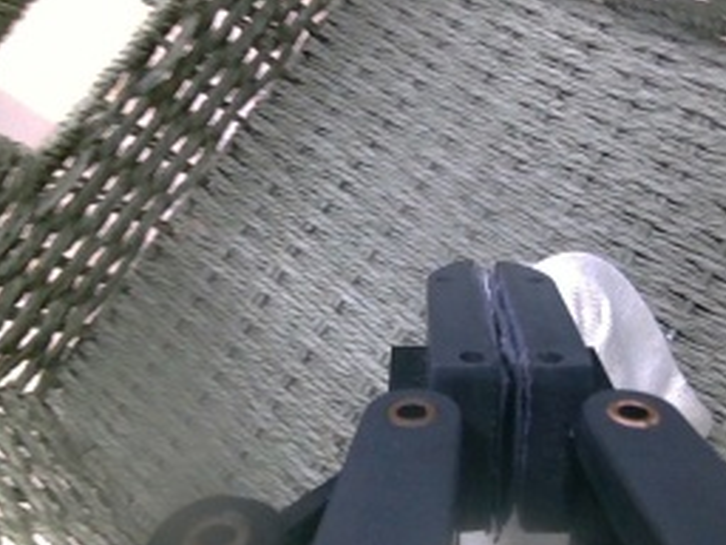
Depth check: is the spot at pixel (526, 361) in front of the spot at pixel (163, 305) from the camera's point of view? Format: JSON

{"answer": true}

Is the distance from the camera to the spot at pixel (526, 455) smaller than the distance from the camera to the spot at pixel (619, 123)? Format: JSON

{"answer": true}

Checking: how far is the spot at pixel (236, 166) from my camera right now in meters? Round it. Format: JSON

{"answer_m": 0.26}

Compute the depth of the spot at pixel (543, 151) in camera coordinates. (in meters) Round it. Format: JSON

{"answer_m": 0.21}

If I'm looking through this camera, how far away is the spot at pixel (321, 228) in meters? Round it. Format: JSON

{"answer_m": 0.24}

